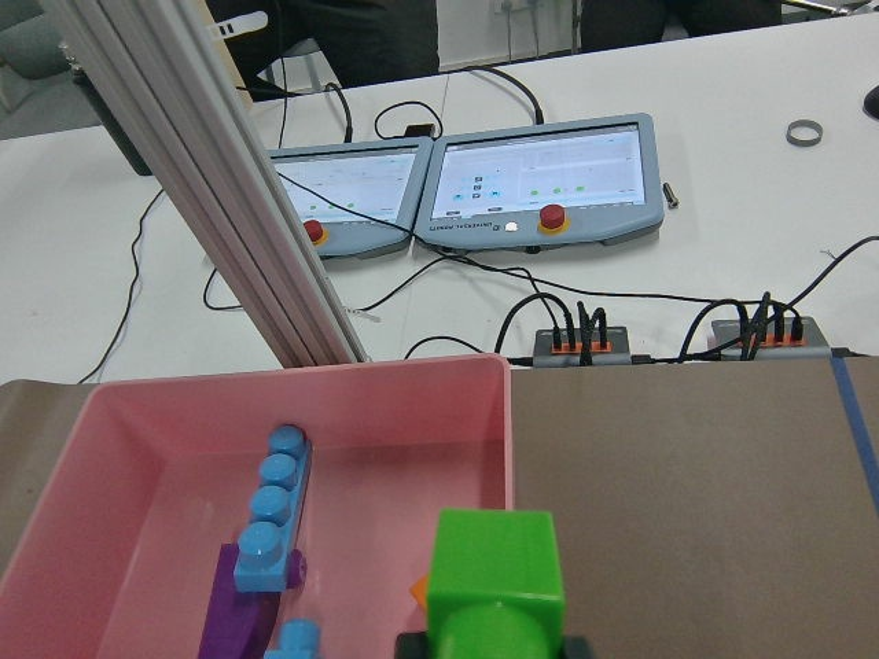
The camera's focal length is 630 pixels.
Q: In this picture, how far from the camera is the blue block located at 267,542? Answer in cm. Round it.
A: 41 centimetres
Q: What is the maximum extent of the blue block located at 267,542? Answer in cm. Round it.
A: 12 centimetres
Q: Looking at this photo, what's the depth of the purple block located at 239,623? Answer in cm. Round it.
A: 42 centimetres
